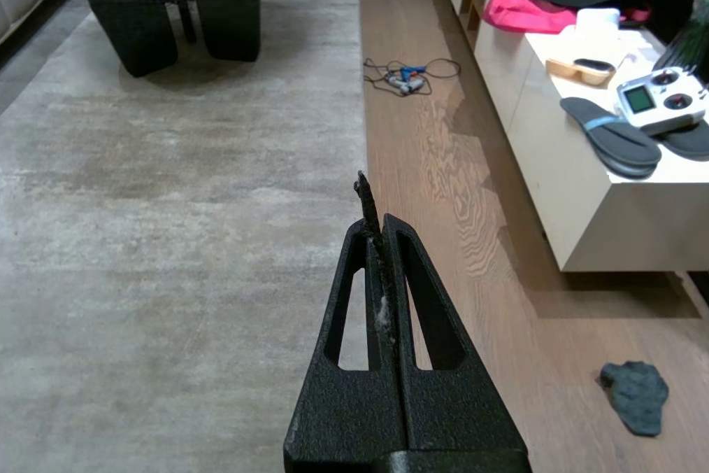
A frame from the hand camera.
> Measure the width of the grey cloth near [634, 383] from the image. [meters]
About 0.129 meters
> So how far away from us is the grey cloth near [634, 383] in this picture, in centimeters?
About 101.1 centimeters
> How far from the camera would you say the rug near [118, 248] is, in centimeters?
About 131.5 centimeters
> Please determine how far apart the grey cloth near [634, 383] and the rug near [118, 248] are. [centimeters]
About 137.4 centimeters
